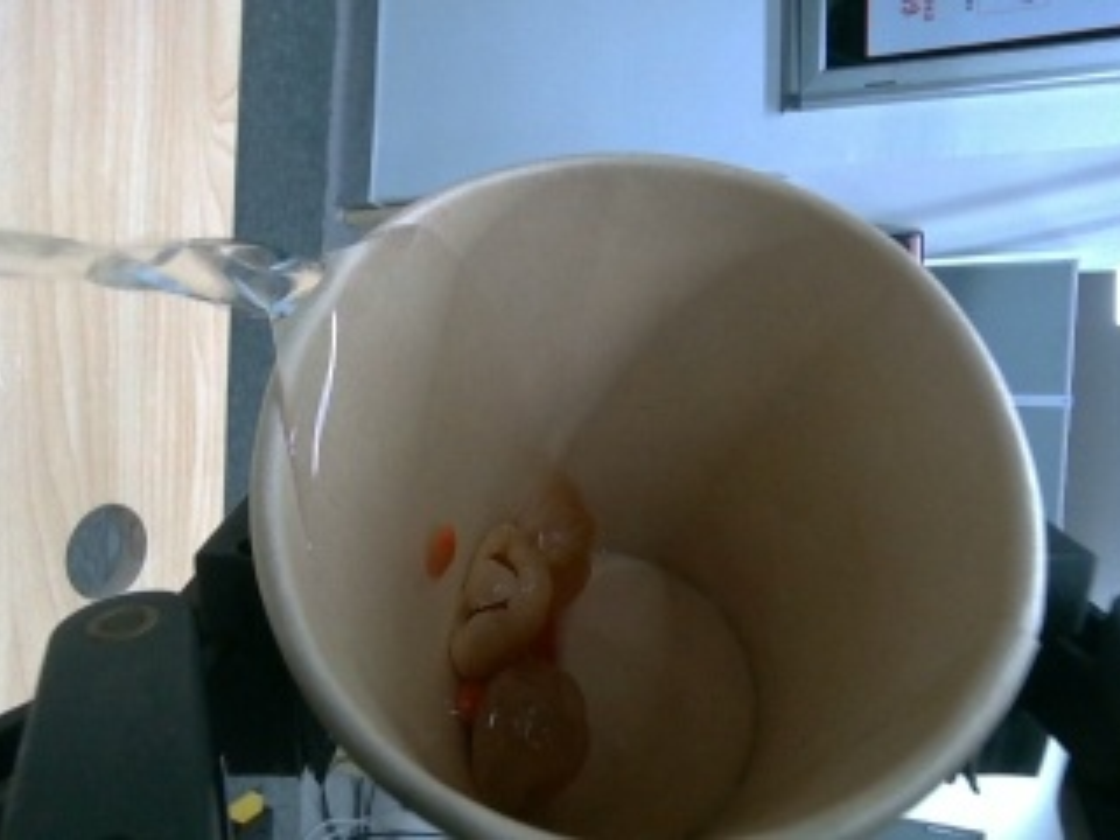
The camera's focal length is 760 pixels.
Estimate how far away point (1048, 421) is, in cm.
166.1
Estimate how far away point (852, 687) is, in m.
0.09
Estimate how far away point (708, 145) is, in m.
1.38
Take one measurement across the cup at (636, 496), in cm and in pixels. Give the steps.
Physical span: about 7.1 cm
Edge pixels: (253, 493), (1037, 501)
Apparent span = sqrt((1037 - 253)^2 + (501 - 493)^2) = 784 px
